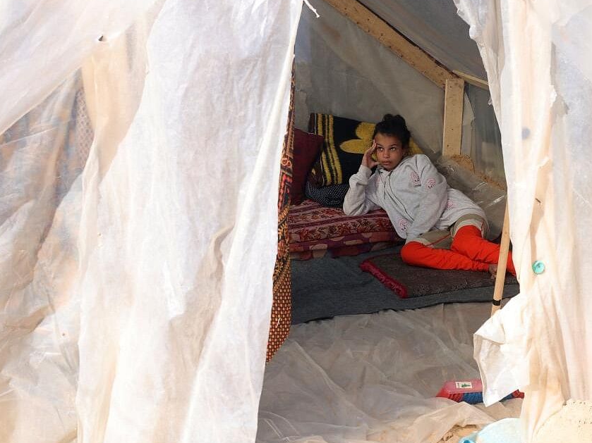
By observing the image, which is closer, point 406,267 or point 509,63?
point 509,63

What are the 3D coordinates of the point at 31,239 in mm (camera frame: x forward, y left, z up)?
(2037, 674, -45)

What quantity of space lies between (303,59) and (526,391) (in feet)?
10.3

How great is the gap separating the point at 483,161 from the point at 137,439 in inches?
118

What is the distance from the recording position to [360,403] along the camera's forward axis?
263 cm

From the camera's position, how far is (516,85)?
2006 millimetres

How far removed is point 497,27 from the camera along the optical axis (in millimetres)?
2017

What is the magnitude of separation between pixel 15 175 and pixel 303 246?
2.21 metres

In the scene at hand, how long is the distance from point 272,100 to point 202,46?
0.68ft

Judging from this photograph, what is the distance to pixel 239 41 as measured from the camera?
189 centimetres

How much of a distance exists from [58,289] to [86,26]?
0.67 metres

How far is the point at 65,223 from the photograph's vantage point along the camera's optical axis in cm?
202

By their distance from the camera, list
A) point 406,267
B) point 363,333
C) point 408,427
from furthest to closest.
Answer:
1. point 406,267
2. point 363,333
3. point 408,427

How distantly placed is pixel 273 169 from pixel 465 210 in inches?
93.1

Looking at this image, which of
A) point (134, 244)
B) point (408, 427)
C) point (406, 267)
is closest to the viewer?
point (134, 244)

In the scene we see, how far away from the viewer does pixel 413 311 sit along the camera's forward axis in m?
3.38

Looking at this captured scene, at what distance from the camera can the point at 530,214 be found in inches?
79.7

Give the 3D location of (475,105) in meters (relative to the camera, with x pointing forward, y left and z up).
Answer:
(4.46, -1.03, 0.66)

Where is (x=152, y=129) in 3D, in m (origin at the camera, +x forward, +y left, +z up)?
(1.94, 0.35, 0.22)

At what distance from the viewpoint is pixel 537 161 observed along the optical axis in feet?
6.65

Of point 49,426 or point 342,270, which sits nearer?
point 49,426

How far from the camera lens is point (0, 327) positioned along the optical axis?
206 centimetres

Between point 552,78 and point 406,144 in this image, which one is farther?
point 406,144
